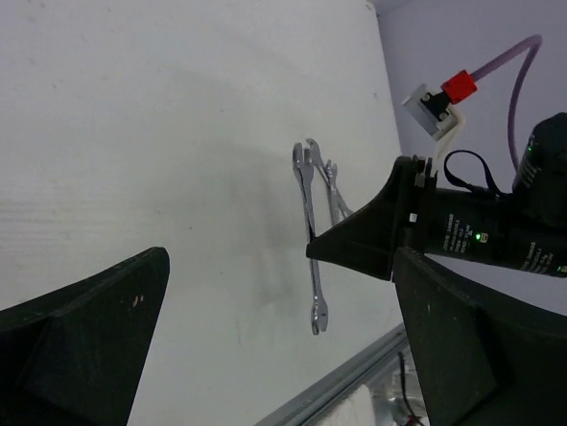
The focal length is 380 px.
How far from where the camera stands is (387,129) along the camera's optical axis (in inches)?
30.59

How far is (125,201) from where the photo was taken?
28.4 centimetres

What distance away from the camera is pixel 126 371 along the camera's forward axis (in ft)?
0.374

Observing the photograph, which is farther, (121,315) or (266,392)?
(266,392)

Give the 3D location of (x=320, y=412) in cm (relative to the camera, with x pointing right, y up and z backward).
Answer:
(4.4, -23.3, -43.4)

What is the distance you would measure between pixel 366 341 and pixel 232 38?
1.457 ft

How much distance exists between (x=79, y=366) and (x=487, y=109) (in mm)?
881

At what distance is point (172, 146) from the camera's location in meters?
0.327

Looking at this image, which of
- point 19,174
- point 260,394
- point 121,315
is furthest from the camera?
point 260,394

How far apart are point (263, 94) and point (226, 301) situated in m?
0.247

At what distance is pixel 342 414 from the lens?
0.452 metres

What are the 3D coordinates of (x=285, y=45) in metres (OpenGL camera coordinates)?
(0.003, 0.229, -0.510)

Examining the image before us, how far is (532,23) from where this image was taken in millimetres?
737

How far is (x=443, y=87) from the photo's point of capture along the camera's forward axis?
264 mm

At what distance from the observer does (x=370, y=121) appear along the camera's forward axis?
2.323 feet

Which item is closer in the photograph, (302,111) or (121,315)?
(121,315)

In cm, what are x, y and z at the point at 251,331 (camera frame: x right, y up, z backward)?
(-3.1, -11.5, -36.5)

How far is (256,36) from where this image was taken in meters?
0.459

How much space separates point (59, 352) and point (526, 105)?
88.6 centimetres

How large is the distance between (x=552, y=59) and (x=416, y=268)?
835 mm

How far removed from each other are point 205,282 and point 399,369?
400mm

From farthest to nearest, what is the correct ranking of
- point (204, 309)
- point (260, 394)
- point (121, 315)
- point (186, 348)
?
point (260, 394), point (204, 309), point (186, 348), point (121, 315)

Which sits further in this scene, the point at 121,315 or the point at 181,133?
the point at 181,133
